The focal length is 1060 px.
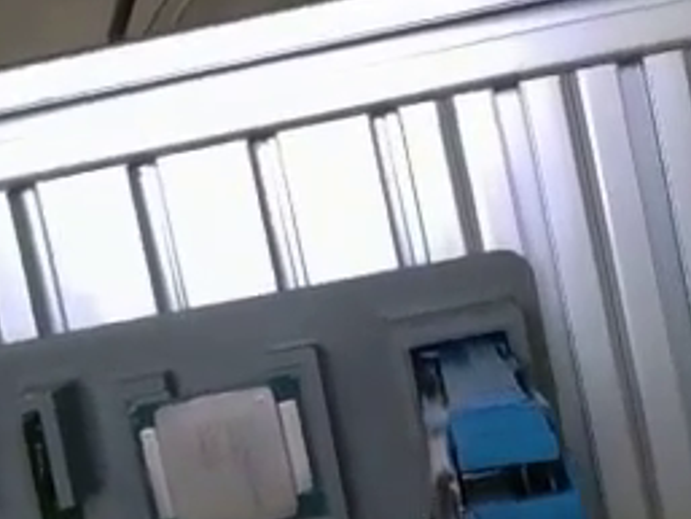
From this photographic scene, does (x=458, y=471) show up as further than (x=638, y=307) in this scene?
No

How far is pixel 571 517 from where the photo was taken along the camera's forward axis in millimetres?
176

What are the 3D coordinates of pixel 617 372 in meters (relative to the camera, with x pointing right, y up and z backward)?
(0.087, -0.036, -0.334)

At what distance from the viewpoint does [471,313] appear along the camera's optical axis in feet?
1.043

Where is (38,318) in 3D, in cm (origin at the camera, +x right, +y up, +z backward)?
(-9.8, -1.9, -34.2)

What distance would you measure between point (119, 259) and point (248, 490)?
0.085m

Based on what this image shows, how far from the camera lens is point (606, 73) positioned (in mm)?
331

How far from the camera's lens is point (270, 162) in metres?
0.338

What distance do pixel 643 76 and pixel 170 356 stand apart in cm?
17.4

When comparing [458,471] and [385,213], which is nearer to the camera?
[458,471]

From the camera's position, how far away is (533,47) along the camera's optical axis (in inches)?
13.03

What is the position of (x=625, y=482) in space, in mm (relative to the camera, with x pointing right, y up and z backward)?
(90, -72, -335)

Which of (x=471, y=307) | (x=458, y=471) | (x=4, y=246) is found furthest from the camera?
(x=4, y=246)

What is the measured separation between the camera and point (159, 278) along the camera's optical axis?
342 millimetres

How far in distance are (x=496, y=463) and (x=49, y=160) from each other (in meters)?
0.211

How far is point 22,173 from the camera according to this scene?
0.341 meters

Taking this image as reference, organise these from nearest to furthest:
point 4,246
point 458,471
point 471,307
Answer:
point 458,471 < point 471,307 < point 4,246

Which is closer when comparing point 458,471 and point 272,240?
point 458,471

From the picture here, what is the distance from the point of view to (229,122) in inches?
13.25

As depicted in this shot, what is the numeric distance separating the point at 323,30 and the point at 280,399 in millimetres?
116

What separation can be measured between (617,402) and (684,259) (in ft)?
0.165

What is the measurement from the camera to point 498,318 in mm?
316

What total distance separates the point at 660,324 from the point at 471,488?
17.2cm
